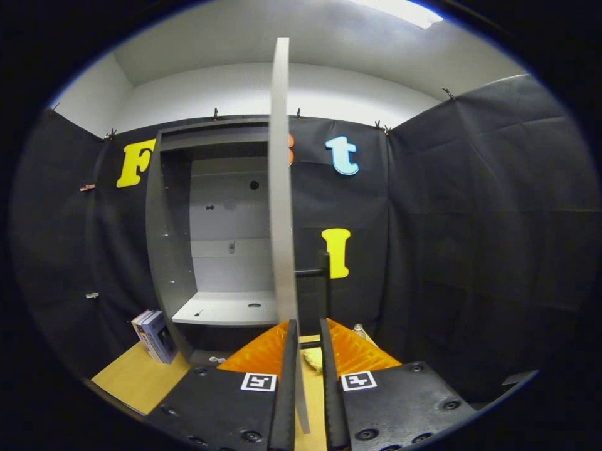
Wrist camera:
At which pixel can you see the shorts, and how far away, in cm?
not visible

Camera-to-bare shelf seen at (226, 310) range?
about 53.3 cm

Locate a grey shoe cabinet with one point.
(168, 250)

